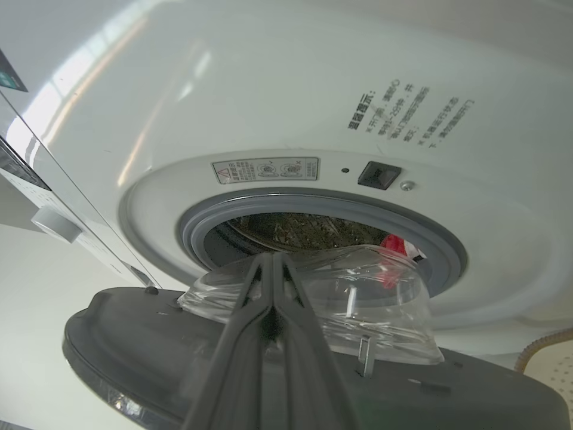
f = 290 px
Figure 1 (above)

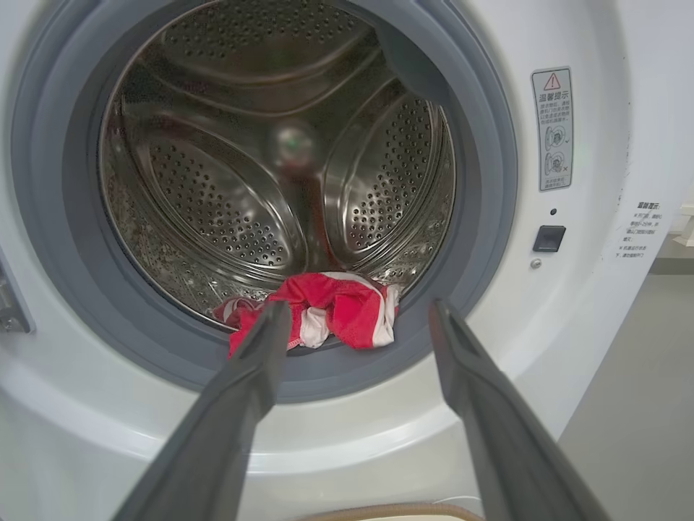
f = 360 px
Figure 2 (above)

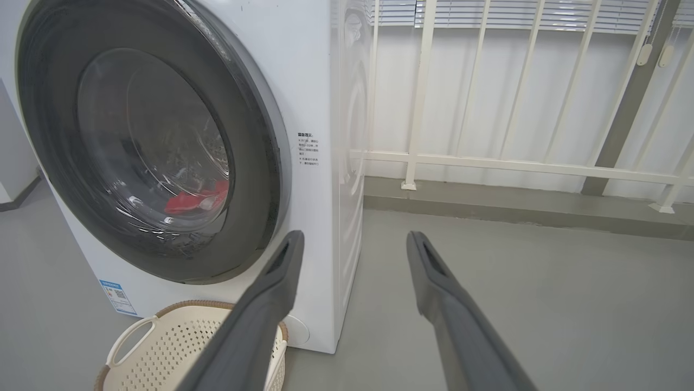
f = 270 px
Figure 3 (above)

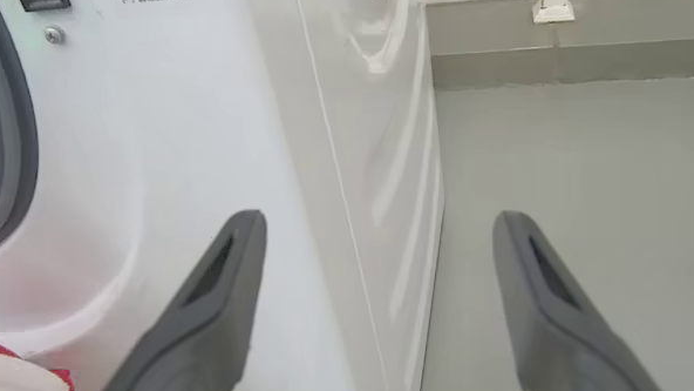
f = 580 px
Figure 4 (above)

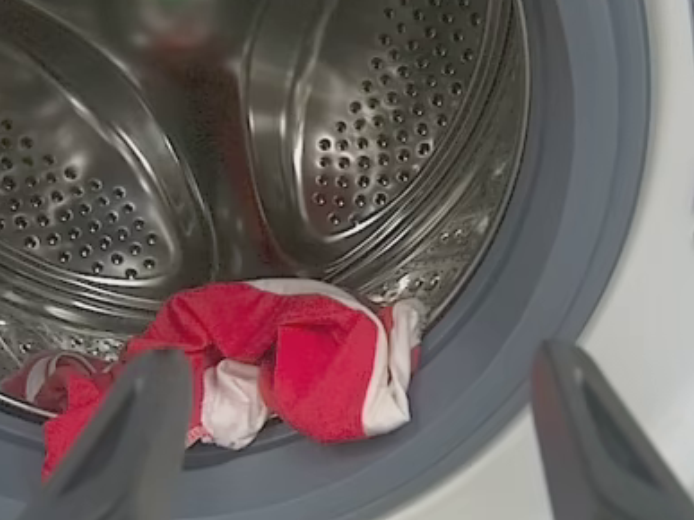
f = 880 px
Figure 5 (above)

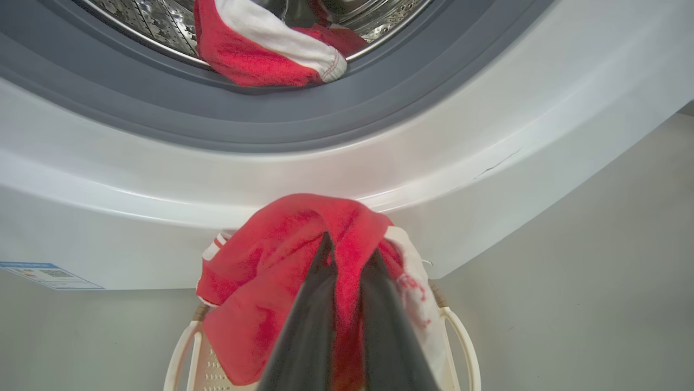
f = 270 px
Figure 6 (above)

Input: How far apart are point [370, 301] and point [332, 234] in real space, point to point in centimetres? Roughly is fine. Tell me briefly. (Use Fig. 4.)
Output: The Euclidean distance from point [370, 301] to point [332, 234] measures 8 cm.
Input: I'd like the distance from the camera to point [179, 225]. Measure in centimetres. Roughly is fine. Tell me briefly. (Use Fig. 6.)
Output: The camera is separated from point [179, 225] by 23 cm.
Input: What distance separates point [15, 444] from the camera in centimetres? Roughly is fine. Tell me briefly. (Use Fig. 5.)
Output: By my estimate, point [15, 444] is 36 cm from the camera.
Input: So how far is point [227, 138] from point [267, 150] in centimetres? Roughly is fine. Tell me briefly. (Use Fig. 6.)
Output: distance from point [227, 138] to point [267, 150] is roughly 3 cm
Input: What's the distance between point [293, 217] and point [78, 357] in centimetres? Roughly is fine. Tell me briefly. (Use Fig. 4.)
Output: Between point [293, 217] and point [78, 357], the distance is 21 cm.
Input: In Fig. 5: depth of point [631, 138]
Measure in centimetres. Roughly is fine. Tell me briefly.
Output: The depth of point [631, 138] is 30 cm.
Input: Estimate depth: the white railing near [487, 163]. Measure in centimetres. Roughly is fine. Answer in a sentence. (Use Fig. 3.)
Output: Seen from the camera, the white railing near [487, 163] lies at a depth of 110 cm.
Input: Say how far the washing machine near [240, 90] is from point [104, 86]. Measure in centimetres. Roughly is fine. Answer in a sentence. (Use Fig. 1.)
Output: Taking depth into account, the washing machine near [240, 90] and point [104, 86] are 7 cm apart.
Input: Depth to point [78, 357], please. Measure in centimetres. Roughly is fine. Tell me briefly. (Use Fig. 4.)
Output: The camera sees point [78, 357] at a depth of 38 cm.
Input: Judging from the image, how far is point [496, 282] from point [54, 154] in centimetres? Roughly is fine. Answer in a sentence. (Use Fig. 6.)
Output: The actual distance between point [496, 282] and point [54, 154] is close to 62 cm.
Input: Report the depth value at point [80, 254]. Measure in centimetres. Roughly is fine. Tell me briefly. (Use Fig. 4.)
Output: Point [80, 254] lies at roughly 34 cm from the camera.
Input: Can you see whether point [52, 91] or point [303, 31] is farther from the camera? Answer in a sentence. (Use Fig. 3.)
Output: Of point [52, 91] and point [303, 31], the one with the larger depth is point [52, 91].
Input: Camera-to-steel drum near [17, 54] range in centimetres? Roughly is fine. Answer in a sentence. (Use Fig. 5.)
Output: The steel drum near [17, 54] appears at a camera distance of 57 cm.
